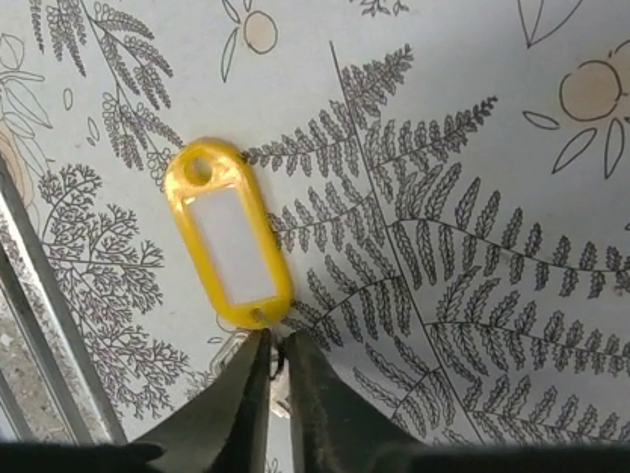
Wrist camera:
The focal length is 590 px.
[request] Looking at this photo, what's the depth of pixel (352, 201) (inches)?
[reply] It's roughly 5.3 inches from the lens.
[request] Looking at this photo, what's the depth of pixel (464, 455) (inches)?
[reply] It's roughly 1.3 inches from the lens.
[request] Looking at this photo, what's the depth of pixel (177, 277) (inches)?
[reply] It's roughly 6.3 inches from the lens.
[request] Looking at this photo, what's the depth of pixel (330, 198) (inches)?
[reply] It's roughly 5.4 inches from the lens.
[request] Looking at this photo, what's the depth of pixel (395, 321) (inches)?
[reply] It's roughly 5.5 inches from the lens.
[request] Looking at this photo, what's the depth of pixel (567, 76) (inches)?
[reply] It's roughly 4.4 inches from the lens.
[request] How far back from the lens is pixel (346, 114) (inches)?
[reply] Roughly 5.0 inches.
